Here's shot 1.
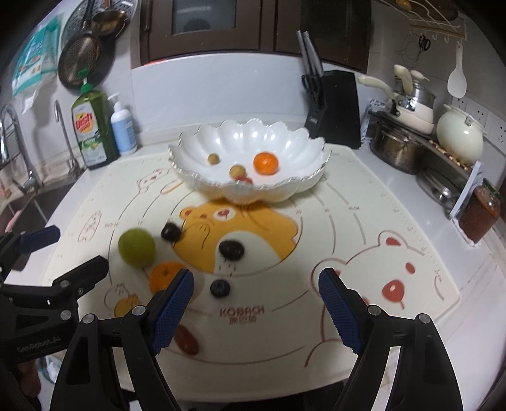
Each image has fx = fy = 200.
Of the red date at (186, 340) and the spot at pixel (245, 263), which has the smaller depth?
The red date at (186, 340).
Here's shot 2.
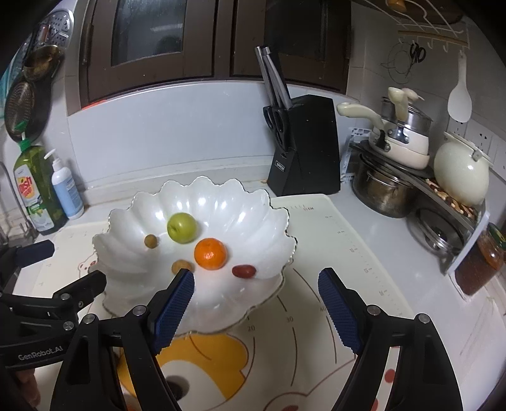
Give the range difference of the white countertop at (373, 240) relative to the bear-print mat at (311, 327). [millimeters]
~130 mm.
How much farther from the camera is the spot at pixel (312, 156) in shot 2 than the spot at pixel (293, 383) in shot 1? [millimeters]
251 mm.
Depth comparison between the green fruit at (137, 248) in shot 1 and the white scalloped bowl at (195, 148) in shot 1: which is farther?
The white scalloped bowl.
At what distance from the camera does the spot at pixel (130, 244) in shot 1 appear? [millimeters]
~183 mm.
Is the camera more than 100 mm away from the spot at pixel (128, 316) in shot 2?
Nope.
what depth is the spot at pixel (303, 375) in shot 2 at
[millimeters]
~159 mm.
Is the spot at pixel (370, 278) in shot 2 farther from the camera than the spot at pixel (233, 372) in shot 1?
Yep.
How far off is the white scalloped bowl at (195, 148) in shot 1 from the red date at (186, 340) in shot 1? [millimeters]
~350 mm.
